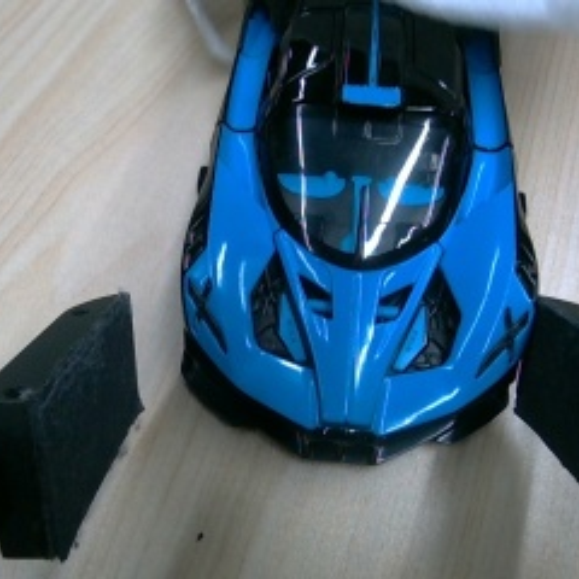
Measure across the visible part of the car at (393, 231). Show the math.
True span ≈ 6.2 cm
Endpoints: (186, 231), (527, 231)
Apparent span = 527 - 186 = 341 px
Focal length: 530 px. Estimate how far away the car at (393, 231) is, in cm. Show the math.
Depth = focal length × true span / apparent span = 530 × 6.2 / 341 = 9.6 cm
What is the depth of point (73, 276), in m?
0.125
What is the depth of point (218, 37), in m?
0.160
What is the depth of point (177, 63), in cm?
15.5
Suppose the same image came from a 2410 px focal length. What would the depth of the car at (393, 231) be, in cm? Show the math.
Depth = focal length × true span / apparent span = 2410 × 6.2 / 341 = 43.8 cm
